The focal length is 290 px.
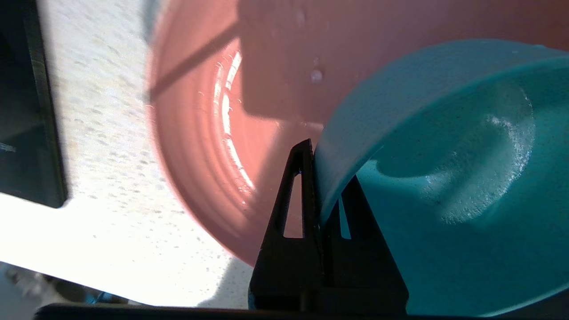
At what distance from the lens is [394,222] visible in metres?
0.181

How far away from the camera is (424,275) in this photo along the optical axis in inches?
6.79

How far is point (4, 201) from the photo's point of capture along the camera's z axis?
215mm

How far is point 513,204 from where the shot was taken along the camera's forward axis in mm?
168

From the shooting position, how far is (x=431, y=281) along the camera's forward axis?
17.0 cm
